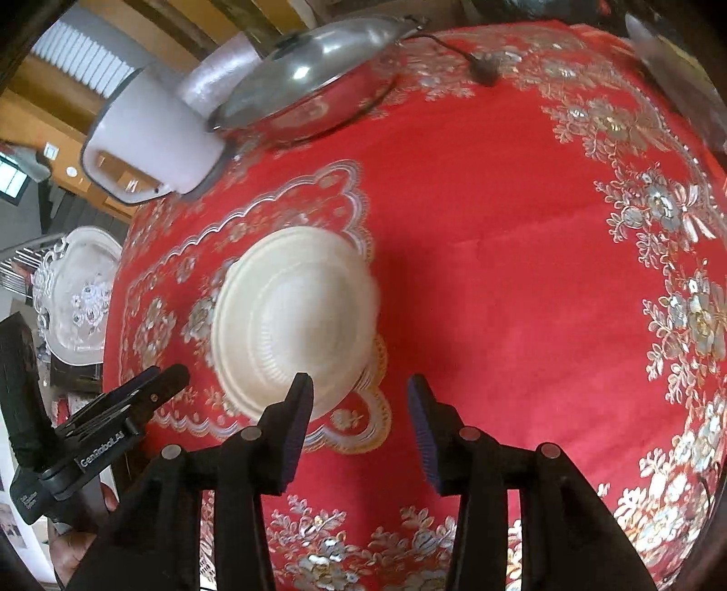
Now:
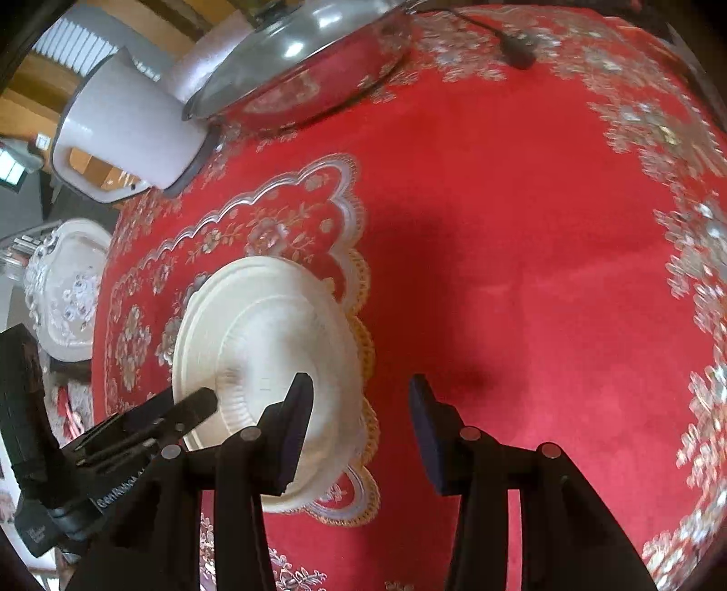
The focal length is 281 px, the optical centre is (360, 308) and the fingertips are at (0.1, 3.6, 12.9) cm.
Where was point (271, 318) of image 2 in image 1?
[299, 281]
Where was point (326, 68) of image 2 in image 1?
[333, 93]
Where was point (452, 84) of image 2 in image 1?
[433, 103]
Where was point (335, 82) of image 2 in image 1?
[341, 104]
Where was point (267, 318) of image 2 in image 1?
[296, 281]
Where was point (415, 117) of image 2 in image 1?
[405, 130]
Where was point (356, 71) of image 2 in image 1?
[357, 94]
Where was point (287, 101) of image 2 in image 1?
[302, 118]
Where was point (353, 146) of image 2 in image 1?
[357, 154]
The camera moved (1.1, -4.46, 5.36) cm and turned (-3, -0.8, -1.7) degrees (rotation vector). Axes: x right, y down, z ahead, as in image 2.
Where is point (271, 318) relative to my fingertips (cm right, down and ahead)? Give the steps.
In image 1: (299, 281)
Lens distortion: small
Corrected for the turn = (299, 281) rotated by (3, 0.8, 1.7) degrees = (304, 264)
Disparity in y = 264 − 318 = -54 px
Pixels from centre = 264 − 308 = -44 px
Depth = (focal length × move down − pixels from centre × move ahead) ÷ disparity = (281 × (-4.46) − (-44) × 5.36) ÷ (-54) = (-1253.26 − (-235.84)) ÷ (-54) = -1017.42 ÷ (-54) = 18.8 cm
Right of the camera ≈ -6.2 cm
Down from the camera ≈ 0.7 cm
From the fingertips = (right, down, depth) − fingertips = (-6.2, 0.7, 18.8) − (0.1, 3.6, 12.9) = (-6.3, -2.9, 5.9) cm
Between the fingers? no
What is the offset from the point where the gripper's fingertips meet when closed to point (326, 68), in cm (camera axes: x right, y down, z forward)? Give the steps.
In image 1: (333, 93)
Lens distortion: too large to triangulate
Estimated depth ≈ 15.2 cm
Right of the camera ≈ -2.6 cm
Down from the camera ≈ -18.0 cm
From the fingertips = (right, down, depth) − fingertips = (-2.6, -18.0, 15.2) − (0.1, 3.6, 12.9) = (-2.7, -21.6, 2.3) cm
Between the fingers? no
